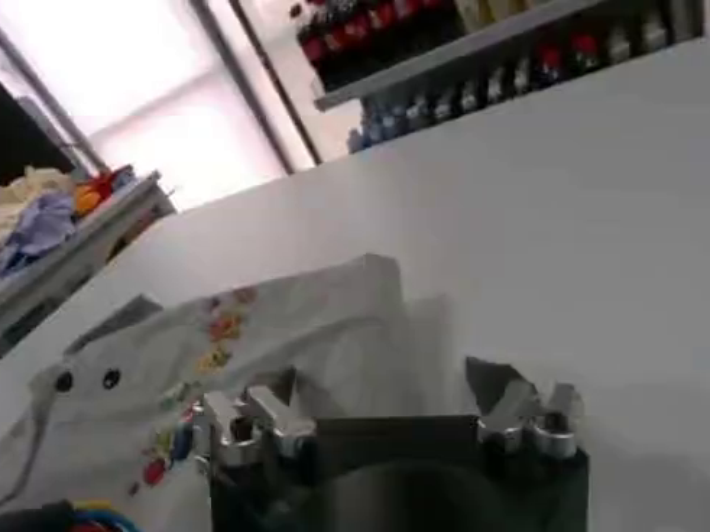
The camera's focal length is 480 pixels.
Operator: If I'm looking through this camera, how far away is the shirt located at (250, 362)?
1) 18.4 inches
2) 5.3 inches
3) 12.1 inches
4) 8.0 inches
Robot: 3
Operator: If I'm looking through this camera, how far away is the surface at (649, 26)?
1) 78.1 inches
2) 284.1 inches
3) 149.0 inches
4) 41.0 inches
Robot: 4
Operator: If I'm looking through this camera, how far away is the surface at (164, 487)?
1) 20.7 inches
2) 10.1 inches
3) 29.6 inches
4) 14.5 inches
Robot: 2
